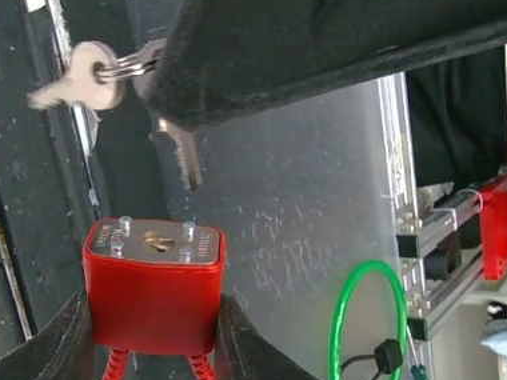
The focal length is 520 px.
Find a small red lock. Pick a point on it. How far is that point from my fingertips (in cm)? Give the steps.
Where the fingertips would meet: at (158, 309), depth ≈ 14.9 cm
Small red lock: at (155, 271), depth ≈ 11.9 cm
Forward = object depth − fingertip depth = 11.9 − 14.9 = -3.0 cm
Right of the fingertips ≈ 0.1 cm
Down from the fingertips ≈ -1.2 cm
Straight-line distance = √(forward² + right² + down²) = √((-3.0)² + 0.1² + (-1.2)²) = 3.2 cm
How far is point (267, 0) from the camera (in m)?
0.088
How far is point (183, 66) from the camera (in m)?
0.098
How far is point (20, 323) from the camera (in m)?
0.310
